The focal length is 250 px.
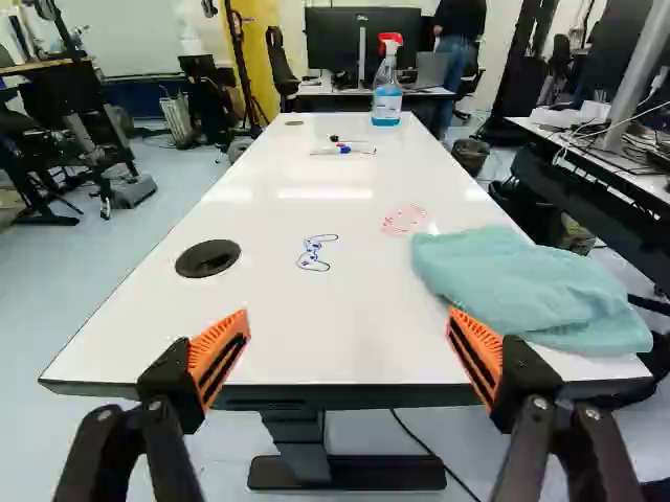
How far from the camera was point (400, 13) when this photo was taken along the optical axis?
167.8cm

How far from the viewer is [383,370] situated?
0.233m

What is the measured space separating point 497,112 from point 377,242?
365.5cm

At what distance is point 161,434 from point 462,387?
22.3 cm

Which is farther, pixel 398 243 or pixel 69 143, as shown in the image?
pixel 69 143

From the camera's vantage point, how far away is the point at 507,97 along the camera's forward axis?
2851 mm

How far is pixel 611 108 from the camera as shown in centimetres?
65.5

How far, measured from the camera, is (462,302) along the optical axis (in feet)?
0.887

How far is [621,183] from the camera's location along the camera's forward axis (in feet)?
1.942

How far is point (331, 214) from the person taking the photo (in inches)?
17.97

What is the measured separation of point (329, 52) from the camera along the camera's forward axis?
1769mm

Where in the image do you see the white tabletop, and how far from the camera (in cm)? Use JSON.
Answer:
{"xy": [303, 340], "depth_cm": 25.7}

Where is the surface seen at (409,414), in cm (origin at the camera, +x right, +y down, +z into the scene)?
(23.1, 54.7, 89.3)

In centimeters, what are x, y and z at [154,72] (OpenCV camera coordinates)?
(-294.5, -292.9, 374.7)

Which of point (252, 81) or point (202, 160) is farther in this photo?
point (252, 81)

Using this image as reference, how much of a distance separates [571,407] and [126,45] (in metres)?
5.757

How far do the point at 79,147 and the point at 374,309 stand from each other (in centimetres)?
302.9
